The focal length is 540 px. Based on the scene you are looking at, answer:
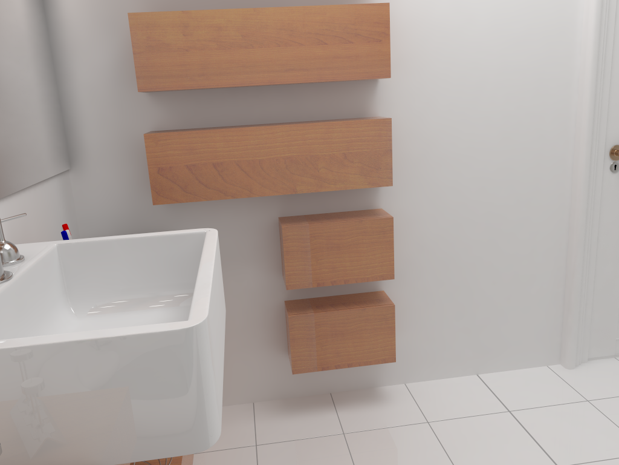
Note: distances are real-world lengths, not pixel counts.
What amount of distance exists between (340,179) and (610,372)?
152cm

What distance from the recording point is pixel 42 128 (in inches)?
67.2

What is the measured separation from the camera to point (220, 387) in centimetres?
98

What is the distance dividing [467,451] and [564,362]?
2.63 ft

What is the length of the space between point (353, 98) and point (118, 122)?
0.87 metres

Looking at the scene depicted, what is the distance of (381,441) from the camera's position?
1.98m

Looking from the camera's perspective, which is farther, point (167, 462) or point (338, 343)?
point (338, 343)

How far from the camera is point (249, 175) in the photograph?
189cm

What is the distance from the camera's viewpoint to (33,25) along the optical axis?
67.2 inches

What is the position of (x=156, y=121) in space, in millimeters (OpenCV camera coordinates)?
(-559, -405, 1956)

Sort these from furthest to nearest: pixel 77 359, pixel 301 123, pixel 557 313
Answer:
1. pixel 557 313
2. pixel 301 123
3. pixel 77 359

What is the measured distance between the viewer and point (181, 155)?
184 cm

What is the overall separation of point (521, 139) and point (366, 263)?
32.3 inches

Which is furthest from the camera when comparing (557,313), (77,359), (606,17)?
(557,313)

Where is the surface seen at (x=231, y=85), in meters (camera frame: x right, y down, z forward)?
(-0.26, -0.49, 1.81)

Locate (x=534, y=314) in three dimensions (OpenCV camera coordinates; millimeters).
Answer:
(991, 361, 2365)

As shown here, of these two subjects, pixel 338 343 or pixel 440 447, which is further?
pixel 338 343

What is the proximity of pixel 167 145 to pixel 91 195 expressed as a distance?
397 mm

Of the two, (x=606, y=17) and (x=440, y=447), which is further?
(x=606, y=17)

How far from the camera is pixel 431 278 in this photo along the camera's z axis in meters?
2.26

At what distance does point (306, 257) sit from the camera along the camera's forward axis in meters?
1.99

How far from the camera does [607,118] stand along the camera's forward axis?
2186mm

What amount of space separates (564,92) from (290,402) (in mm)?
1691
